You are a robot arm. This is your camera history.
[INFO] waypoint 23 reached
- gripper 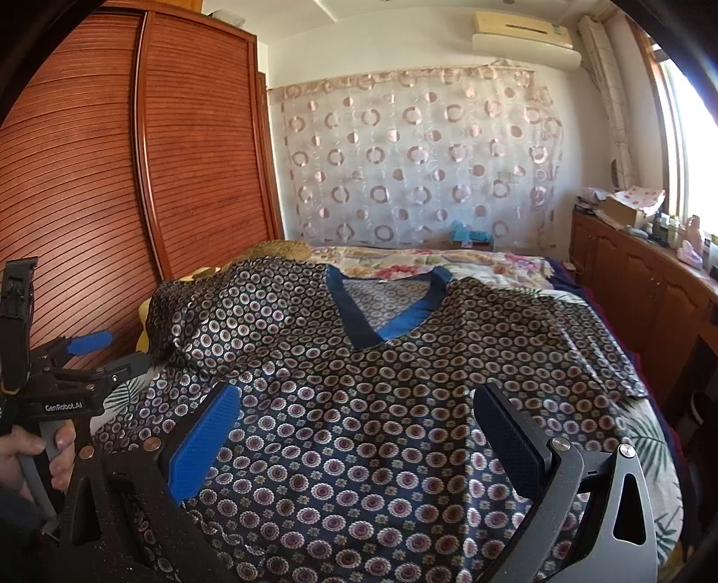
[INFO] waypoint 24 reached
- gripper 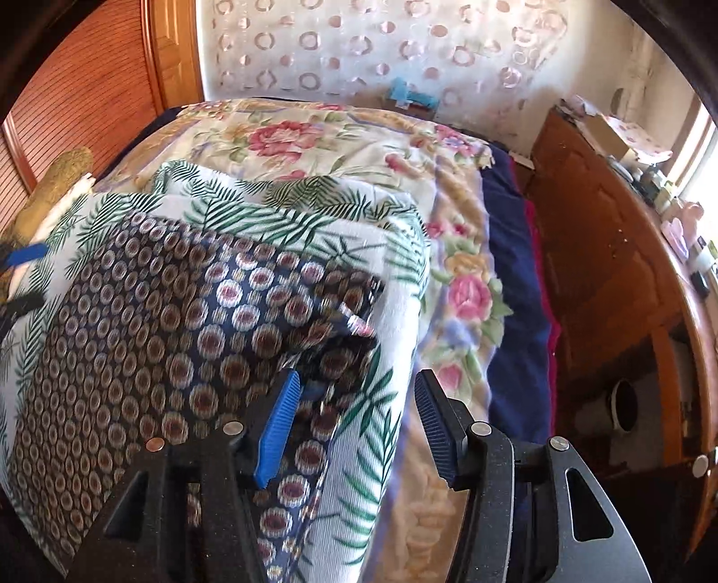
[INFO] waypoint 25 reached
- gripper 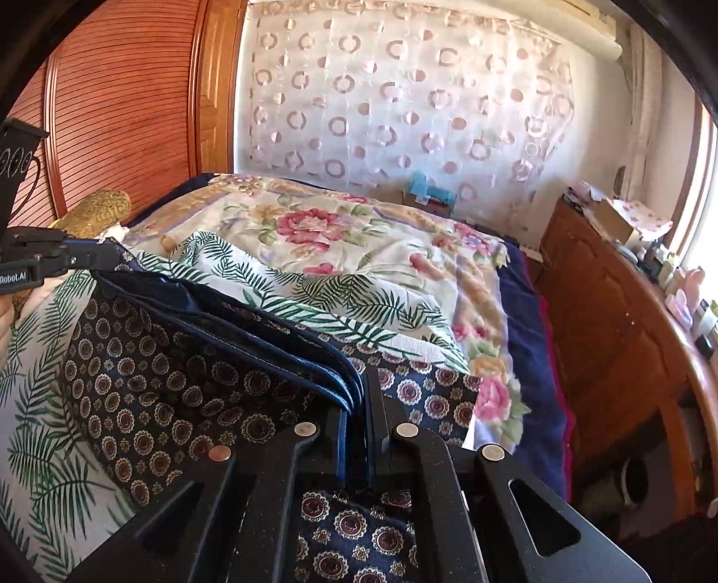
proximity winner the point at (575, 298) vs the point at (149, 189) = the point at (149, 189)
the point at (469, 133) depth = 134.0 centimetres
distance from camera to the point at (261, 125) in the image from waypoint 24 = 77.5 centimetres
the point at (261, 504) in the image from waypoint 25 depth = 5.0 centimetres
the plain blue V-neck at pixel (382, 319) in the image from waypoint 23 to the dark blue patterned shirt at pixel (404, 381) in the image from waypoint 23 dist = 12.9 centimetres
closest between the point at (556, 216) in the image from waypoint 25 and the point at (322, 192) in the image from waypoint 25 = the point at (322, 192) in the image from waypoint 25
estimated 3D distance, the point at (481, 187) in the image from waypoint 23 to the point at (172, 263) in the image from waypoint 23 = 187.2 centimetres
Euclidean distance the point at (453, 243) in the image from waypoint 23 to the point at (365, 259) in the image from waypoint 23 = 81.1 centimetres
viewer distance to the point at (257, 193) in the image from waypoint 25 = 104.3 centimetres
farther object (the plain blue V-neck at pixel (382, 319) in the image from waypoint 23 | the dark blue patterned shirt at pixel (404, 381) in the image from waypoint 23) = the plain blue V-neck
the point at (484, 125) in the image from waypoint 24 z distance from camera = 131.8 centimetres
